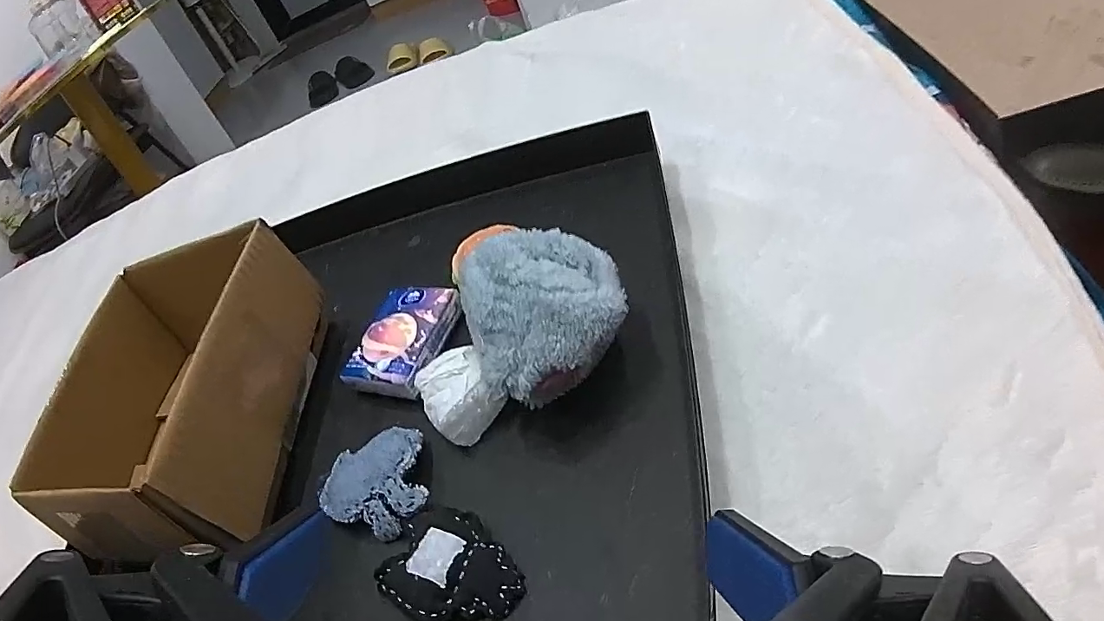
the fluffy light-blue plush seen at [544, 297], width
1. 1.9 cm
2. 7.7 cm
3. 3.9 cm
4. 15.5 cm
2
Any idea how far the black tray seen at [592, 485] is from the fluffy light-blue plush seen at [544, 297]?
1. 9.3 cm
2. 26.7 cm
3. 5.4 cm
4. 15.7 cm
1
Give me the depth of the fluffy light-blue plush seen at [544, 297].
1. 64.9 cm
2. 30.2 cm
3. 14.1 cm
2
